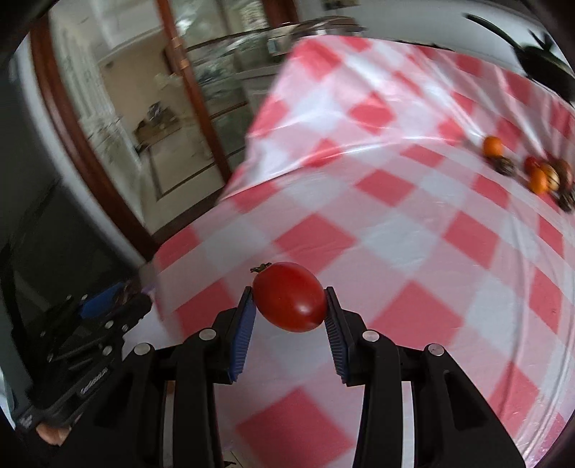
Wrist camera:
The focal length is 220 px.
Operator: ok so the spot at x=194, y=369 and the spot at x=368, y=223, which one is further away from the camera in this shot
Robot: Looks like the spot at x=368, y=223.
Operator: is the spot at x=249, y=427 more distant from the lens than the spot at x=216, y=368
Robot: yes
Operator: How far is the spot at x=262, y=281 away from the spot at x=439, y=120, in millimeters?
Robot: Close to 371mm.
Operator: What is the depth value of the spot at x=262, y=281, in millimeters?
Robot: I'd say 114mm.
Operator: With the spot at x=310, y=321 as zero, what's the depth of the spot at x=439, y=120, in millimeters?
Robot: Around 160mm deeper.
